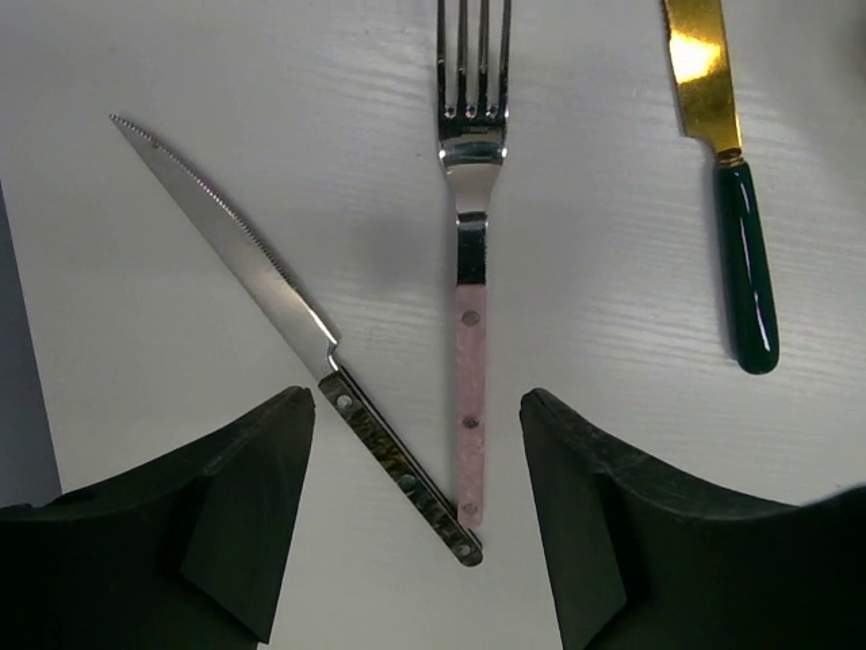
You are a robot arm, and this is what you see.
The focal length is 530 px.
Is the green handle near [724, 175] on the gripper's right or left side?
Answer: Right.
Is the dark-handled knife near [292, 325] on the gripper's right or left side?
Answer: Left.
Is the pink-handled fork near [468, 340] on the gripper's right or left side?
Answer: Right.
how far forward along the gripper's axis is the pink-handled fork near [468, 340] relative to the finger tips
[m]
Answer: 0.044 m.
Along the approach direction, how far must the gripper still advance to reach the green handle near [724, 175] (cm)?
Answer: 6.9 cm.
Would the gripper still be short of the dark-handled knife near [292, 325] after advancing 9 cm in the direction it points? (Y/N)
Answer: N.
